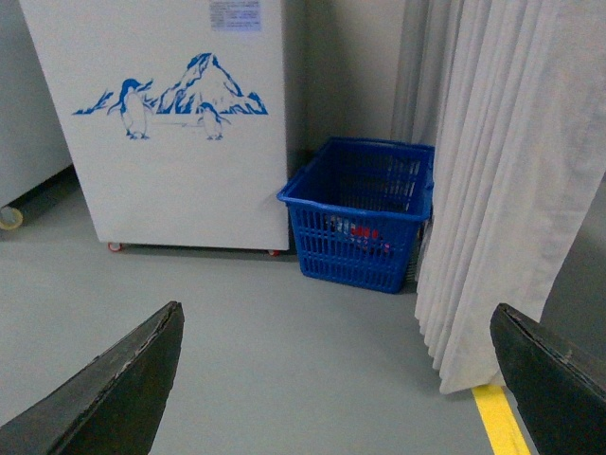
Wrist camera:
Point (454, 270) is at a depth of 59.3 cm.
The vector from point (446, 411) to the drink at (358, 230) has a length of 39.4 cm.
The camera sees the drink at (358, 230) at a depth of 84.9 cm.
Looking at point (340, 284) and point (446, 411), what sits nearer the lens is point (446, 411).
The distance from the camera to point (340, 237) is 87.3 cm.
Point (555, 197) lies at roughly 43.6 cm from the camera.
